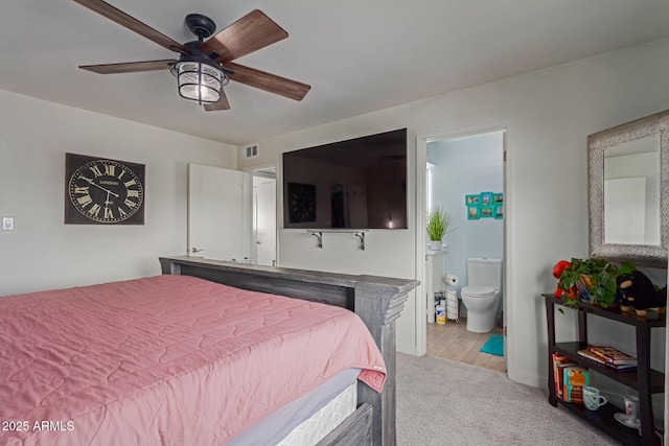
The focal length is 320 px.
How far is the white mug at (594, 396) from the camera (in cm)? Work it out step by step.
Endpoints: (583, 401), (607, 401)
True size ≈ 14.8 cm
Apparent size = 607 - 583 = 24 px
Depth = focal length × true size / apparent size = 320 × 14.8 / 24 = 197.3 cm
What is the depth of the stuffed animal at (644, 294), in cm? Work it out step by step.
Endpoints: (616, 292), (666, 292)
True size ≈ 26.8 cm
Apparent size = 666 - 616 = 50 px
Depth = focal length × true size / apparent size = 320 × 26.8 / 50 = 171.5 cm
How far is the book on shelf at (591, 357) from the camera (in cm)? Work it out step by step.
Endpoints: (577, 352), (605, 363)
True size ≈ 18.5 cm
Apparent size = √((605 - 577)² + (363 - 352)²) = 30 px
Depth = focal length × true size / apparent size = 320 × 18.5 / 30 = 197.3 cm
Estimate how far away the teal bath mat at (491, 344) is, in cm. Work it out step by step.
Endpoints: (479, 349), (503, 349)
True size ≈ 24.6 cm
Apparent size = 503 - 479 = 24 px
Depth = focal length × true size / apparent size = 320 × 24.6 / 24 = 328.0 cm
